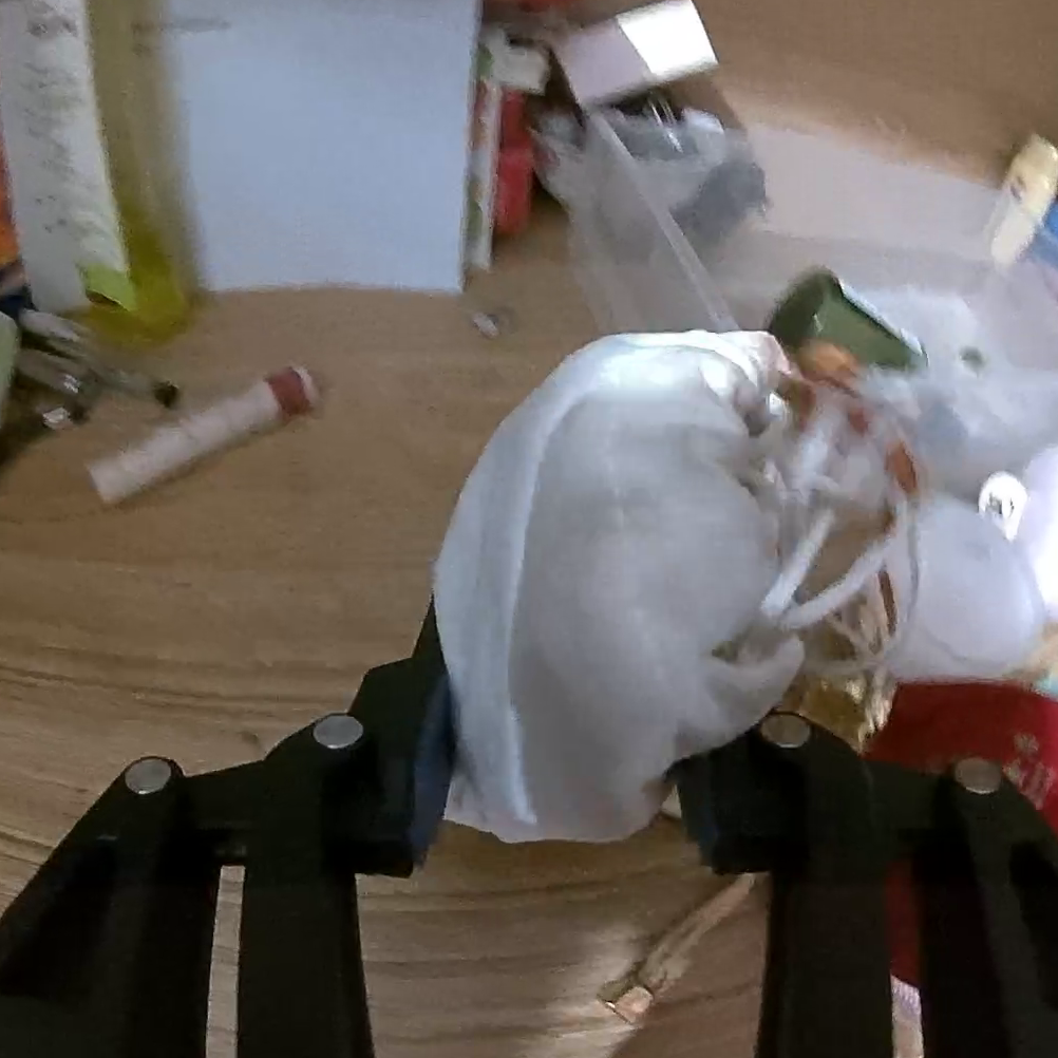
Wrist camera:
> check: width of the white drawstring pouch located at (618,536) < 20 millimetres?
no
